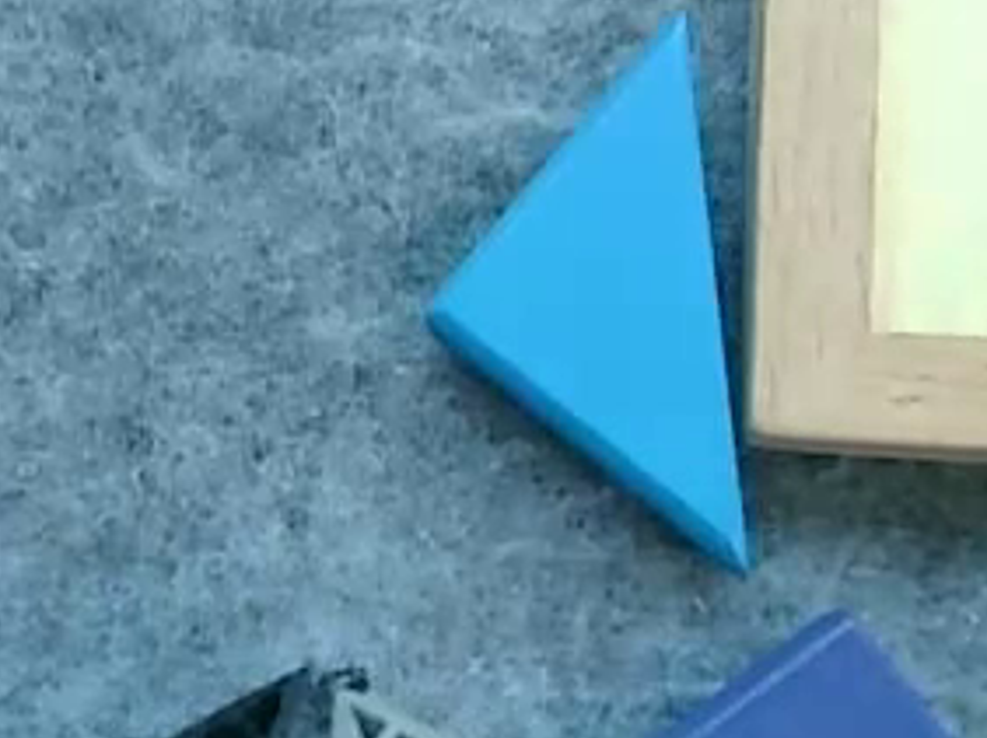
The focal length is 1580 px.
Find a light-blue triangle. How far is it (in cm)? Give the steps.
Location: (582, 306)
Endpoints: (431, 323), (717, 292)
Size in the image = sqrt((717 - 431)^2 + (323 - 292)^2) = 288 px
Physical size ≈ 2.3 cm
Depth = focal length * physical size / size in the image = 1580 * 2.3 / 288 = 12.6 cm
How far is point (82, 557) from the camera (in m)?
0.14
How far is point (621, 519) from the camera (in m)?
0.13
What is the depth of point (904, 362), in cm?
12.6
